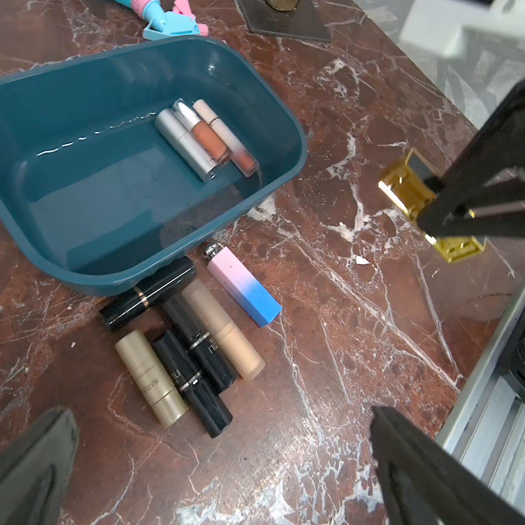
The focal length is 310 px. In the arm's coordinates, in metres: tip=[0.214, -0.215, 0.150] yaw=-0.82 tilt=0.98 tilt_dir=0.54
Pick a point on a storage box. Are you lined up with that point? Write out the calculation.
Storage box: pixel (69, 192)
Spot straight below the gripper: (164, 420)
Error right in the image ~ -0.091 m
Error up in the image ~ 0.163 m
Image right, in the arm's axes = (cos(yaw), sin(yaw)) = (cos(-0.82), sin(-0.82)) = (0.682, -0.731)
Image up, in the arm's axes = (-sin(yaw), cos(yaw)) = (0.731, 0.682)
Move = error right * image right + error up * image up = -0.091 * (0.682, -0.731) + 0.163 * (0.731, 0.682) = (0.057, 0.178) m
New position = tip + move = (0.214, -0.215) + (0.057, 0.178) = (0.271, -0.037) m
Length of the move = sqrt(0.057**2 + 0.178**2) = 0.187 m
Lined up (within 0.02 m)? 0.187 >= 0.02, so no
